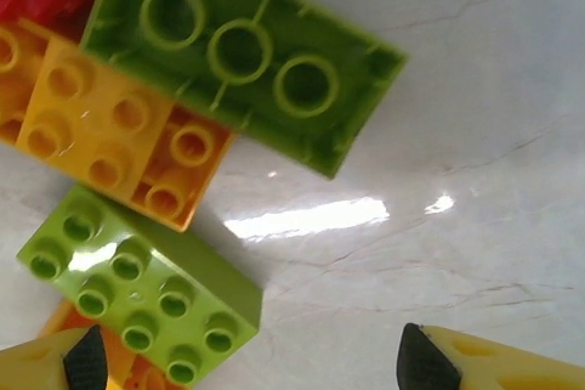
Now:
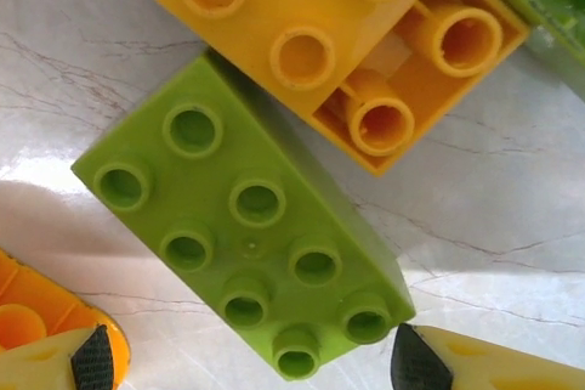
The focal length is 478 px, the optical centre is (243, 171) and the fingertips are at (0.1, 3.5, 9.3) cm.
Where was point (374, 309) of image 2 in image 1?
[218, 330]
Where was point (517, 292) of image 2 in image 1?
[353, 290]
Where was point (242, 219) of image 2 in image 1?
[120, 279]
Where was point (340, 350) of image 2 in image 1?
[214, 360]
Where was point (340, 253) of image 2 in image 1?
[186, 295]
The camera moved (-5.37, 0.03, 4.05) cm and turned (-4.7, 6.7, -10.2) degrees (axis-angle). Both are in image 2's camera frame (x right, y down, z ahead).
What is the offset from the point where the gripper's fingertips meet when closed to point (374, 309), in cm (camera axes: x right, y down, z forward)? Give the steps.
In image 1: (218, 330)
Lens distortion: small
Without the rotation = (218, 330) rotated by (4.7, -6.7, 10.2) degrees = (139, 278)
Shift in x = 139 - 374 = -235 px
Pixels from centre = 139 - 243 = -104 px
Depth = (focal length * move right - pixels from centre * move ahead) / shift = (478 * (-5.37) - (-104) * 4.05) / (-235) = (-2566.86 - (-421.2)) / (-235) = -2145.66 / (-235) = 9.1 cm
Right of the camera = (x - centre x) * depth / focal length = (374 - 243) * 9.1 / 478 = 2.5 cm
Down from the camera = (y - centre y) * depth / focal length = (309 - 171) * 9.1 / 478 = 2.6 cm
From the fingertips = (right, down, depth) - fingertips = (2.5, 2.6, 9.1) - (0.1, 3.5, 9.3) = (2.4, -0.9, -0.2) cm
Between the fingers? maybe
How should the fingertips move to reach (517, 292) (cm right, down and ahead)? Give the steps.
In image 1: (353, 290)
Lens distortion: small
Without the rotation = (353, 290) rotated by (4.7, -6.7, 10.2) degrees = (276, 260)
Shift in x = 276 - 517 = -241 px
Pixels from centre = 276 - 243 = 33 px
Depth = (focal length * move right - pixels from centre * move ahead) / shift = (478 * (-5.37) - 33 * 4.05) / (-241) = (-2566.86 - 133.65) / (-241) = -2700.51 / (-241) = 11.2 cm
Right of the camera = (x - centre x) * depth / focal length = (517 - 243) * 11.2 / 478 = 6.4 cm
Down from the camera = (y - centre y) * depth / focal length = (292 - 171) * 11.2 / 478 = 2.8 cm
From the fingertips = (right, down, depth) - fingertips = (6.4, 2.8, 11.2) - (0.1, 3.5, 9.3) = (6.3, -0.7, 1.9) cm
Between the fingers? no
